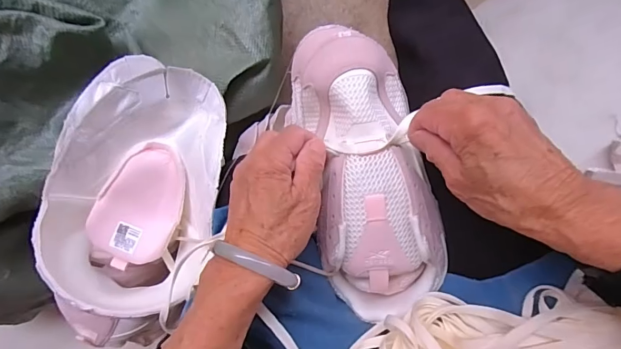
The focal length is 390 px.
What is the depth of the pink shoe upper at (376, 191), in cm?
32.7
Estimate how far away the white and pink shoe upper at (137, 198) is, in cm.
37.4
